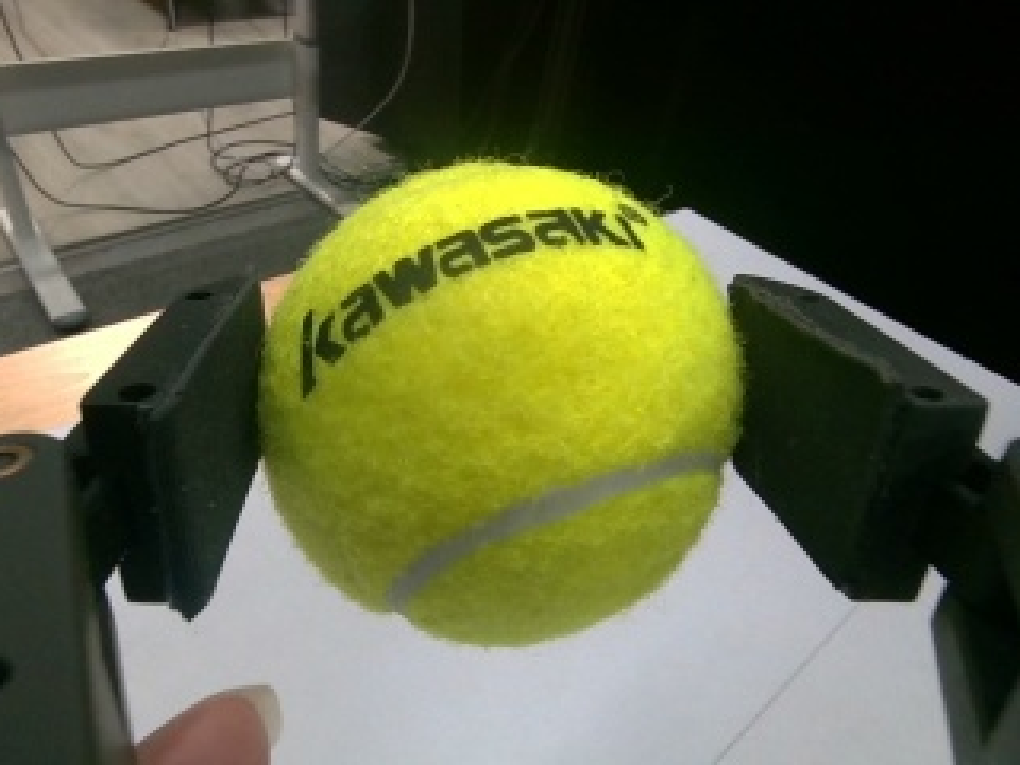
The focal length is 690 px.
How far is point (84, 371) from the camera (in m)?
0.408
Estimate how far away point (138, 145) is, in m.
2.156
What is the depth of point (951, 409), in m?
0.069
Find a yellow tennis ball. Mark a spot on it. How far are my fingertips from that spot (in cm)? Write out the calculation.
Where the fingertips would meet: pixel (480, 352), depth ≈ 10.8 cm
Yellow tennis ball: pixel (498, 396), depth ≈ 6.5 cm
Forward = object depth - fingertip depth = 6.5 - 10.8 = -4.3 cm
Right of the fingertips ≈ 0.0 cm
Down from the fingertips ≈ 0.6 cm
Total distance = √(forward² + right² + down²) = √((-4.3)² + 0.0² + 0.6²) = 4.3 cm
